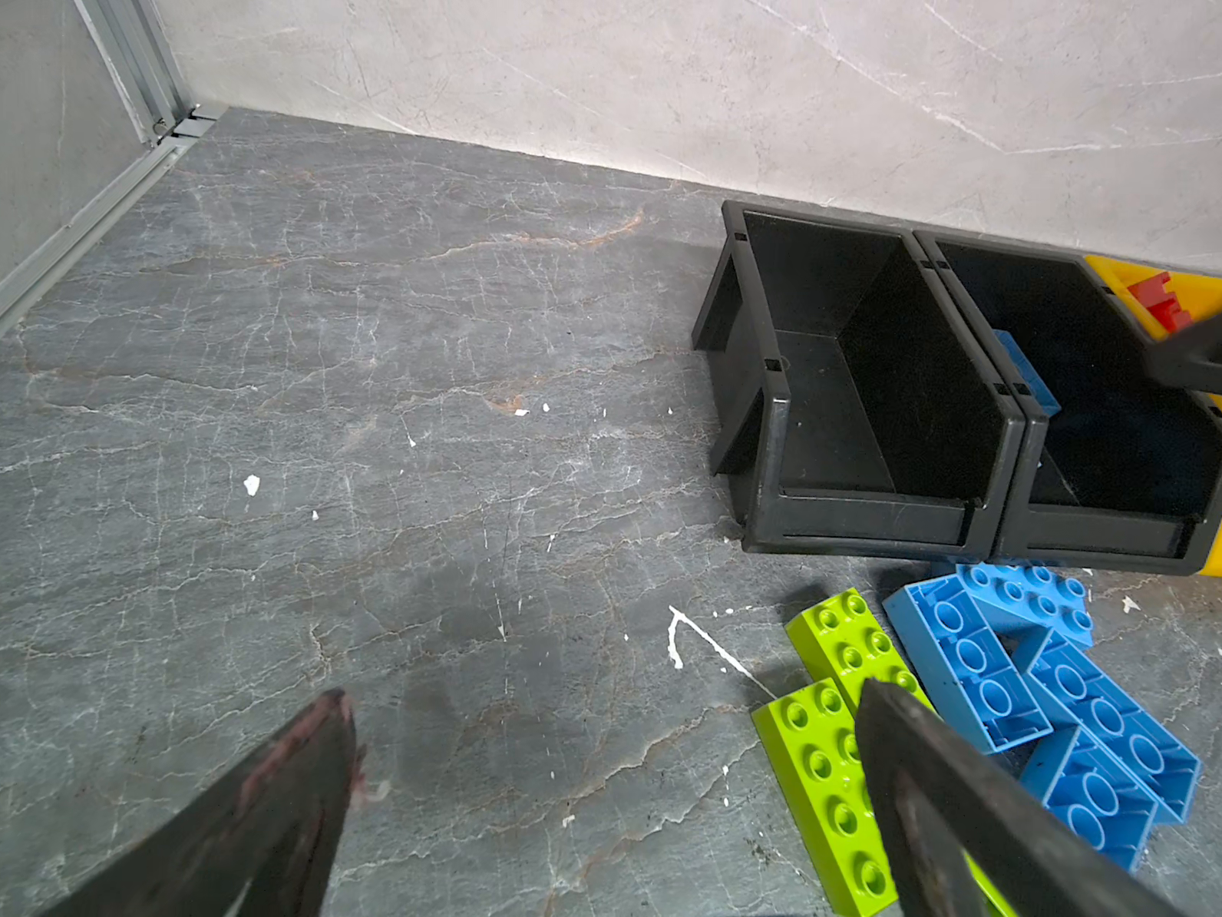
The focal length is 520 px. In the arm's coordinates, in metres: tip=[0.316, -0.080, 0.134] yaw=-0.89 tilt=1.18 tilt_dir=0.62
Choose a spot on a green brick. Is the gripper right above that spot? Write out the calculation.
Green brick: pixel (840, 643)
Where the gripper would land: (559, 823)
Error right in the image ≈ 0.115 m
Error up in the image ≈ 0.058 m
Image right, in the arm's axes = (cos(yaw), sin(yaw)) = (cos(-0.89), sin(-0.89)) = (0.629, -0.777)
Image up, in the arm's axes = (-sin(yaw), cos(yaw)) = (0.777, 0.629)
Move = error right · image right + error up · image up = 0.115 · (0.629, -0.777) + 0.058 · (0.777, 0.629) = (0.117, -0.053) m
New position = tip + move = (0.316, -0.080) + (0.117, -0.053) = (0.433, -0.133) m
Length of the move = √(0.117² + (-0.053)²) = 0.128 m
Lined up (within 0.02 m)? 0.128 ≥ 0.02, so no
